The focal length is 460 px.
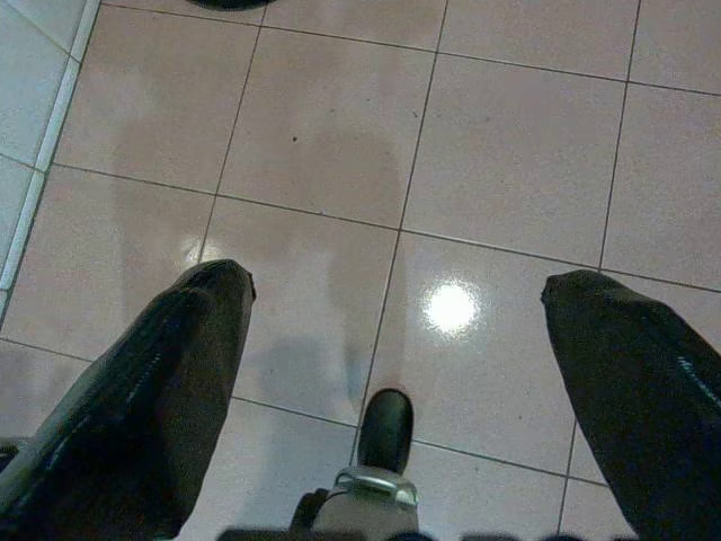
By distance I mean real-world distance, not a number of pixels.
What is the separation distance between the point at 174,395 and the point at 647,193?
77.1cm

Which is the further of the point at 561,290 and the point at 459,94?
the point at 459,94

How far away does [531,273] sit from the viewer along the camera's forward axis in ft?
2.207

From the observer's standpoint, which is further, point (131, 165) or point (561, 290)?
point (131, 165)

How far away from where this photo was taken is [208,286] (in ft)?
0.262

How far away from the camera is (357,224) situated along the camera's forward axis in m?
0.704

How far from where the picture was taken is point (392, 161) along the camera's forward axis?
71.4 centimetres

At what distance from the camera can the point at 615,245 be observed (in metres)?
0.668

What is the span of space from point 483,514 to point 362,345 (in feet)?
0.936

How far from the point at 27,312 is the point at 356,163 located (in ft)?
1.925

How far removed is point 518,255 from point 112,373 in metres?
0.673

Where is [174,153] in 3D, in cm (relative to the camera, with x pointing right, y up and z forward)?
(-31.0, 18.3, 74.9)

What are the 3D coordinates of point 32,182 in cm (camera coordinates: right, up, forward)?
(-54.4, 13.6, 74.6)

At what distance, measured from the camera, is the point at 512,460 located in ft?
2.069

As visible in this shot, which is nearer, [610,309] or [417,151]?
[610,309]

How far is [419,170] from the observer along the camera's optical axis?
70.6 cm

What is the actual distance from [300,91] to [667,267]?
0.622 meters

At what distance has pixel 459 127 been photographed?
71.1 cm

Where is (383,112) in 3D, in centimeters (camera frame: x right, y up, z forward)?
(3.5, 24.4, 72.8)

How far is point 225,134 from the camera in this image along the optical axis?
74.6 centimetres

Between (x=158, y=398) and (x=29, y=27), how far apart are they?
0.885 meters
